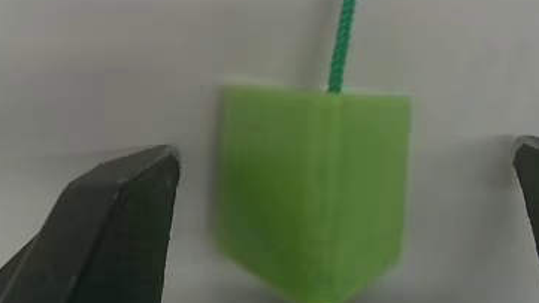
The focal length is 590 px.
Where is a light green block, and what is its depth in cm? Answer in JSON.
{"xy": [314, 161], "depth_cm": 8.5}
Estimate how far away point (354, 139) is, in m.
0.088
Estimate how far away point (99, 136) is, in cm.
10.5
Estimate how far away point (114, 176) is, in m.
0.077
